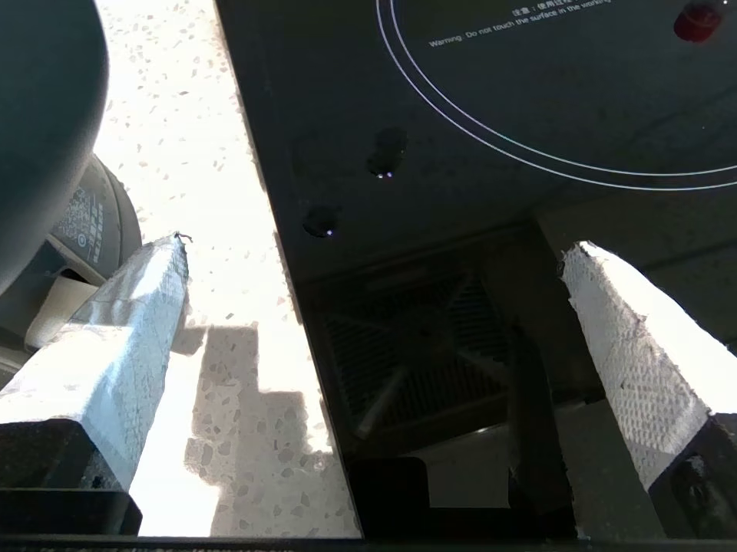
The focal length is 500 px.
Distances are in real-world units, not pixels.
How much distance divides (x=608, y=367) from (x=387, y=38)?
14.7 cm

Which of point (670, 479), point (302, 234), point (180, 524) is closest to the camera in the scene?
point (670, 479)

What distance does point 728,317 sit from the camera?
0.153 metres

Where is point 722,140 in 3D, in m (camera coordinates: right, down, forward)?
(0.120, -0.046, 0.178)

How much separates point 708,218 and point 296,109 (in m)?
0.140

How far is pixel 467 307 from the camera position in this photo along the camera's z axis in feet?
0.499

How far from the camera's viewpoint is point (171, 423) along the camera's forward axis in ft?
0.451

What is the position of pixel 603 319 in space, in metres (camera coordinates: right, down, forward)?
(0.048, 0.009, 0.106)

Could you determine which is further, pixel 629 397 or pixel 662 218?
pixel 662 218

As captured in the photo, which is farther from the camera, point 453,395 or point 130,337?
point 453,395

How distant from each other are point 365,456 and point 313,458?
14 millimetres

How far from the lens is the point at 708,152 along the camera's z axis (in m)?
0.176

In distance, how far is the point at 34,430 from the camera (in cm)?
6.6

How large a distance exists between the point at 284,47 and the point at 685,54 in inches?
5.89

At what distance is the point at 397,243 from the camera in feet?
0.517

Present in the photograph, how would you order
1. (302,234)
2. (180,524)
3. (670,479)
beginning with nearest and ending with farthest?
(670,479) < (180,524) < (302,234)

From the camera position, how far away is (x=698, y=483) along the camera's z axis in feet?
0.252

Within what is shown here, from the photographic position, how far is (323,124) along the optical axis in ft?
0.575

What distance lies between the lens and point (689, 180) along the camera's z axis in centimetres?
17.1

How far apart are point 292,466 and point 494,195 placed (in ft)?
0.343

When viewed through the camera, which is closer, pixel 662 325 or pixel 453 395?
pixel 662 325

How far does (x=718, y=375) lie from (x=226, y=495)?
113 millimetres

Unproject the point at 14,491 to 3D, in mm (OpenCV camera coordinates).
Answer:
(-45, 27, 59)
